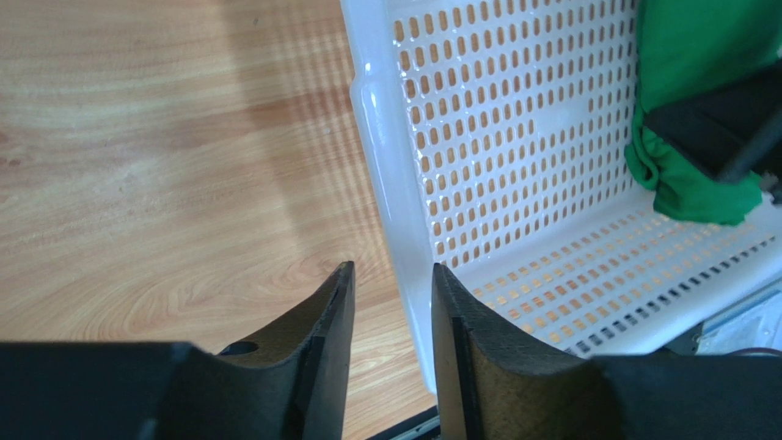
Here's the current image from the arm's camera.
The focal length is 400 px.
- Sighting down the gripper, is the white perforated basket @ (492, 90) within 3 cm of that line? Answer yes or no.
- No.
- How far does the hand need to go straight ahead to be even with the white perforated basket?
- Around 14 cm.
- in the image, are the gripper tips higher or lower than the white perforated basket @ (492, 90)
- Lower.
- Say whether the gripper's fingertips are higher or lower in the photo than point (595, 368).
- Higher.
